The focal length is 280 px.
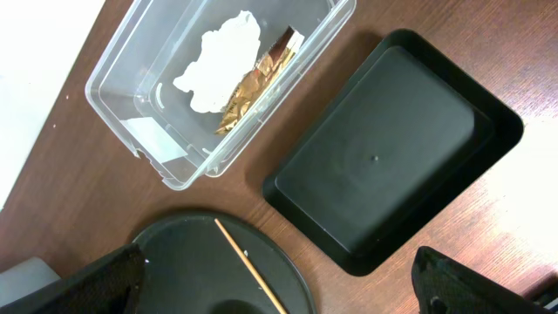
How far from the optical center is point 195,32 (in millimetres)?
416

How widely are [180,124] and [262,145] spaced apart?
138mm

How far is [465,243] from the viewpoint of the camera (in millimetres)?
373

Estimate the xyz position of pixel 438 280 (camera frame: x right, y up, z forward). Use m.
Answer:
(0.046, -0.035, 0.080)

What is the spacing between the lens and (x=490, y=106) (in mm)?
323

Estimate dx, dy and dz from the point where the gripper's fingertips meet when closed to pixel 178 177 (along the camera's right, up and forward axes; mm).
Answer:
(-122, 8, 256)

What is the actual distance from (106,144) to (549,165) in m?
0.65

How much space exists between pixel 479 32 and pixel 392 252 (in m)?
0.29

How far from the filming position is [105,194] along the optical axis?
0.51 metres

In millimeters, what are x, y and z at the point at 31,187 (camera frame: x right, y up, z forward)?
(-484, -61, 554)

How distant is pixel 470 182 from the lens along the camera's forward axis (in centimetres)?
33.3

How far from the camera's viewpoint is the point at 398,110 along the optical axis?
0.36 metres

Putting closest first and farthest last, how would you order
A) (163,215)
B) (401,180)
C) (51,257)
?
(401,180) → (163,215) → (51,257)

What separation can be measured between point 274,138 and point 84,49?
1.192 ft

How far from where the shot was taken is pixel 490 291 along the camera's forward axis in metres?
0.06

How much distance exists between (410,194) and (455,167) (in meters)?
0.06

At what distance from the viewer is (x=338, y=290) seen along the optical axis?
42.7 cm

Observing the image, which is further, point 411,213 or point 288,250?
point 288,250

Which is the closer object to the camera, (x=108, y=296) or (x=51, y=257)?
(x=108, y=296)

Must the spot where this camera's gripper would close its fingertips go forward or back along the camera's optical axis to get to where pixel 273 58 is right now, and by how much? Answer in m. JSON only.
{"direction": "forward", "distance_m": 0.266}

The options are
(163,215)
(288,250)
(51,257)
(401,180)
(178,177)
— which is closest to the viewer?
(178,177)

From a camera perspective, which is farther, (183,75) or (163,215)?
(163,215)

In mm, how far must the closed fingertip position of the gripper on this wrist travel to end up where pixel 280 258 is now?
367

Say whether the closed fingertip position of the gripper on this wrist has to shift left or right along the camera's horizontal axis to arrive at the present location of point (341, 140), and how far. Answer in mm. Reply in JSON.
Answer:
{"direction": "right", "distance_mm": 89}

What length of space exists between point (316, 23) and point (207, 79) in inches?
6.44

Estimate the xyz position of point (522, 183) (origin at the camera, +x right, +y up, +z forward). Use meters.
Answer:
(0.304, -0.034, 0.346)

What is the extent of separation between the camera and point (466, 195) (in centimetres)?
36.4
